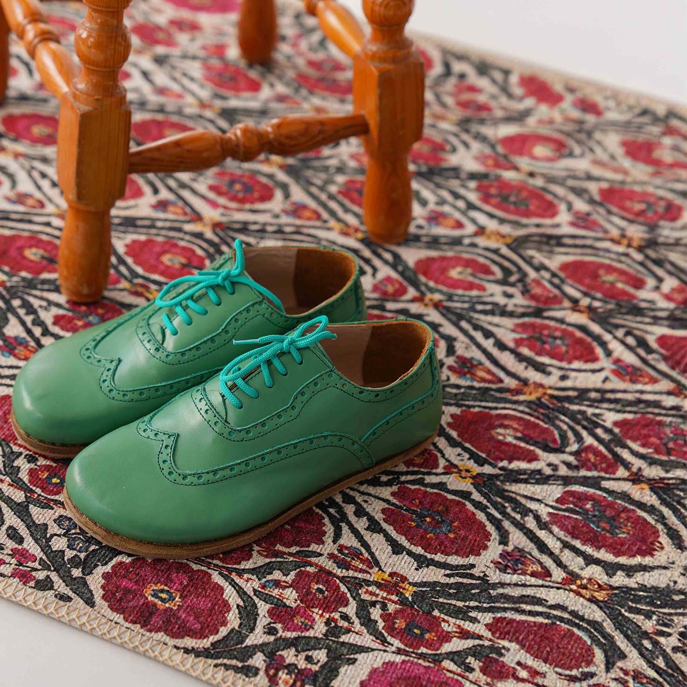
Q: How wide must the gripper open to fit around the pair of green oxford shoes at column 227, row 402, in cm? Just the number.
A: 17.0
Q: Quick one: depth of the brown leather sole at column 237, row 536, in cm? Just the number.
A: 108.0
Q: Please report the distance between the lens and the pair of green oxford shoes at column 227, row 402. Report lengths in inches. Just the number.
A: 42.3
